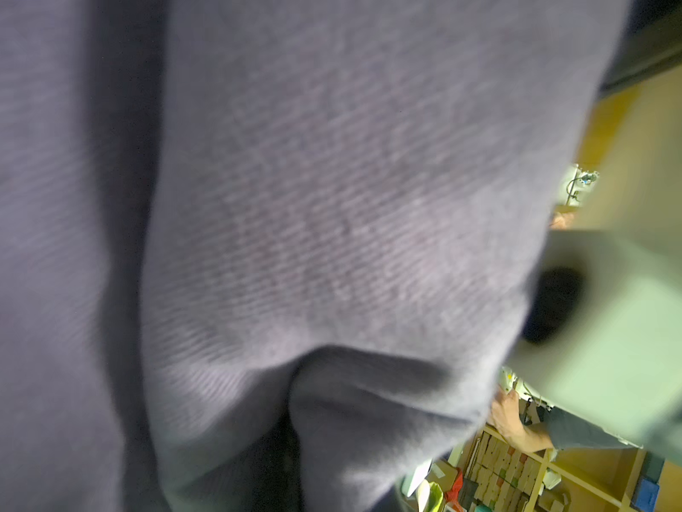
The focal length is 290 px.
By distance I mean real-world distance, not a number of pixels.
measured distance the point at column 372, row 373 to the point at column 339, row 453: 0.019 metres.
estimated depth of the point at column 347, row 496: 0.062 metres.
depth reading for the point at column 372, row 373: 0.061 metres.
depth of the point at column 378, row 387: 0.061 metres.
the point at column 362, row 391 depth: 0.063 metres.
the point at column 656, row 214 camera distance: 0.059 metres.
